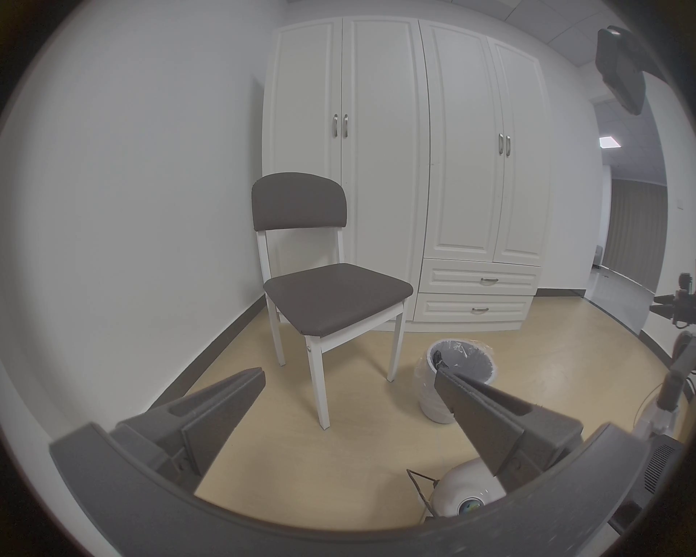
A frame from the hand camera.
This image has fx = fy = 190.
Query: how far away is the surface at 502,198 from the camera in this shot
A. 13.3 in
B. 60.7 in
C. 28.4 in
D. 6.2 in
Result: C
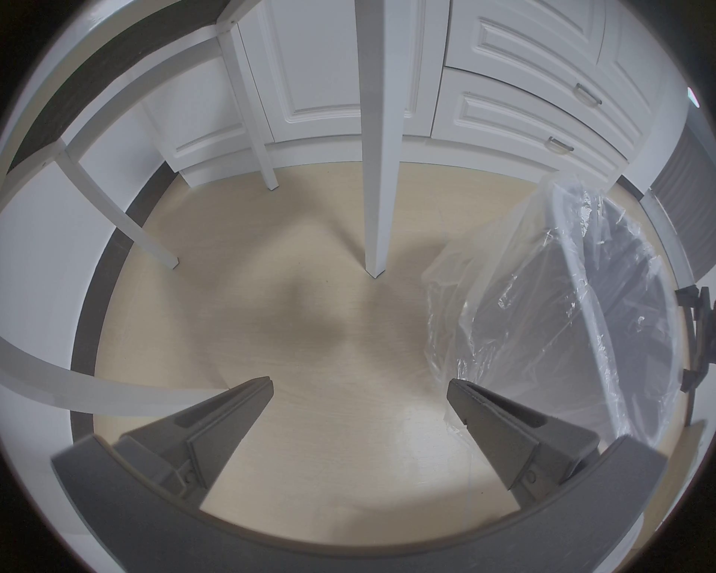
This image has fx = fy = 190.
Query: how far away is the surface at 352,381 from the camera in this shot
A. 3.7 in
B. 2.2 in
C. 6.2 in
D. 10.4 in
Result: D
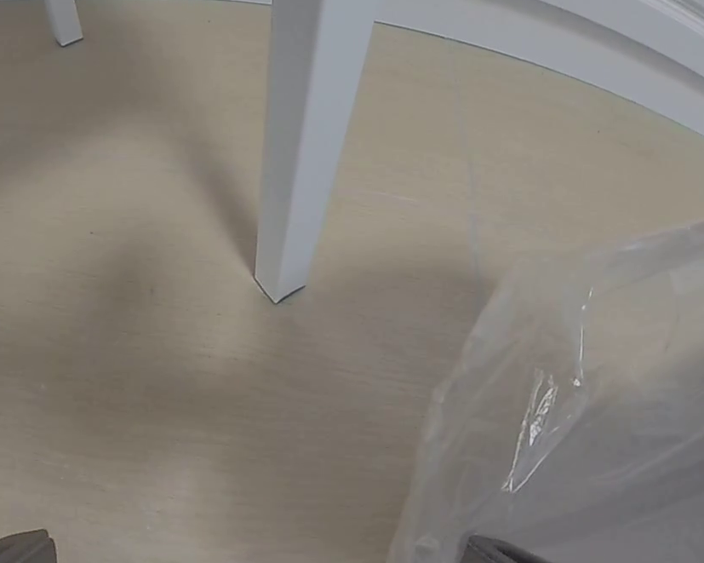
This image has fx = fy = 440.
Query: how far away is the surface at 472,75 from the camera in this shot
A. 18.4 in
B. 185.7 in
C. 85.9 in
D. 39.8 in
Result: A
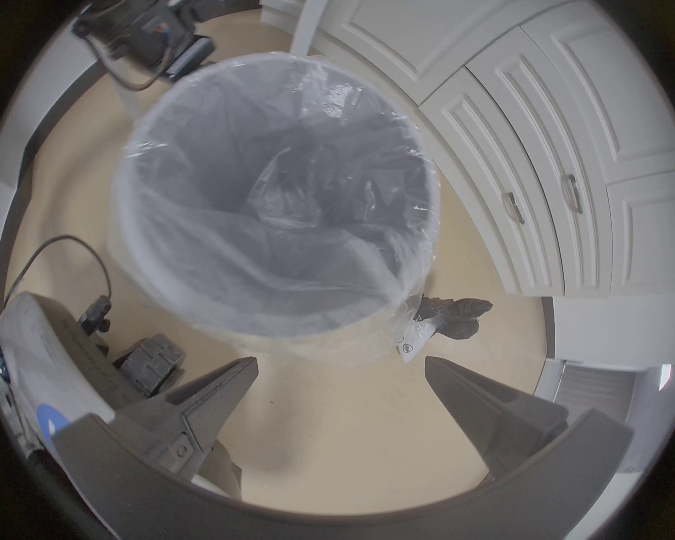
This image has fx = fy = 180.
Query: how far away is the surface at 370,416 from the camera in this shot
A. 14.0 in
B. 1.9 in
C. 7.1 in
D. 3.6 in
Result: A
